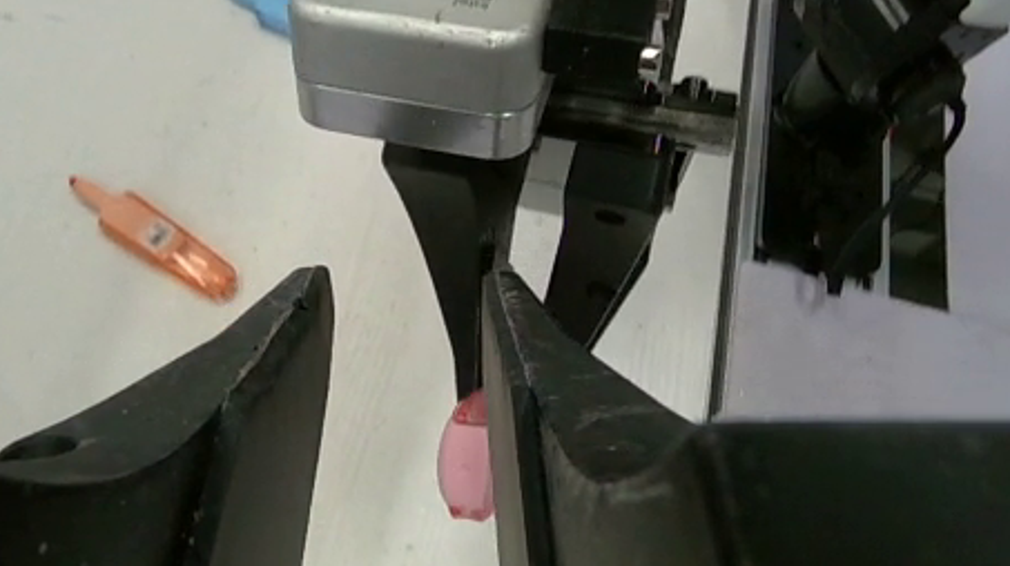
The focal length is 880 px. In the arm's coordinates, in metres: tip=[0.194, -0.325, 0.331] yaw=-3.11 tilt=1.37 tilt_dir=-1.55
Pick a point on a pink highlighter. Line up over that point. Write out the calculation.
Pink highlighter: at (464, 451)
Where the gripper would land: (396, 525)
Offset right in the picture ~ 0.015 m
Offset up in the picture ~ -0.014 m (measured parallel to the ground, though from here the point appears above the landing spot)
Picture right, in the arm's axes = (cos(yaw), sin(yaw)) = (cos(-3.11), sin(-3.11)) = (-1.000, -0.032)
Picture up, in the arm's axes = (-sin(yaw), cos(yaw)) = (0.032, -1.000)
Move = offset right * picture right + offset up * picture up = 0.015 * (-1.000, -0.032) + (-0.014) * (0.032, -1.000) = (-0.015, 0.014) m
Target = tip + move = (0.194, -0.325) + (-0.015, 0.014) = (0.179, -0.311) m
Distance to move = sqrt((-0.015)**2 + 0.014**2) = 0.021 m
Already lined up (within 0.02 m)? 0.021 >= 0.02, so no
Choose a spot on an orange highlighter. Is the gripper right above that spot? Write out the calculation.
Orange highlighter: at (132, 221)
Where the gripper would land: (396, 525)
Offset right in the picture ~ -0.150 m
Offset up in the picture ~ 0.155 m
Picture right, in the arm's axes = (cos(yaw), sin(yaw)) = (cos(-3.11), sin(-3.11)) = (-1.000, -0.032)
Picture up, in the arm's axes = (-sin(yaw), cos(yaw)) = (0.032, -1.000)
Move = offset right * picture right + offset up * picture up = -0.150 * (-1.000, -0.032) + 0.155 * (0.032, -1.000) = (0.155, -0.150) m
Target = tip + move = (0.194, -0.325) + (0.155, -0.150) = (0.349, -0.475) m
Distance to move = sqrt(0.155**2 + (-0.150)**2) = 0.216 m
Lined up (within 0.02 m)? 0.216 >= 0.02, so no
